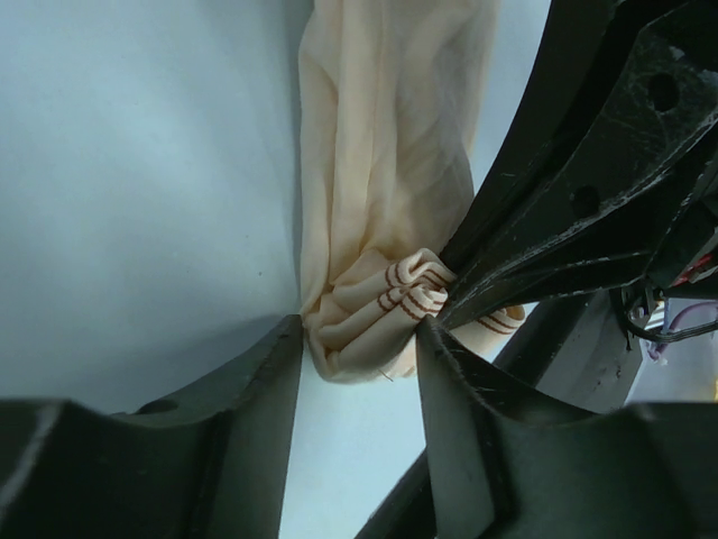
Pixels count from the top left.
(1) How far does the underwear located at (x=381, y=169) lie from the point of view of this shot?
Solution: 0.155m
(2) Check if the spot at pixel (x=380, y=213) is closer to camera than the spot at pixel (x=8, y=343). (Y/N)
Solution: N
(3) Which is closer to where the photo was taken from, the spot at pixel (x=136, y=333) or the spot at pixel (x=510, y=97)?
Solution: the spot at pixel (x=136, y=333)
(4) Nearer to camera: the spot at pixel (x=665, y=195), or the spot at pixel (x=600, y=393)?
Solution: the spot at pixel (x=665, y=195)
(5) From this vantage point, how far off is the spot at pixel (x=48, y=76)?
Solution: 0.107m
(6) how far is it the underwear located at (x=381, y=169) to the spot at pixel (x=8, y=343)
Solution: 0.117m
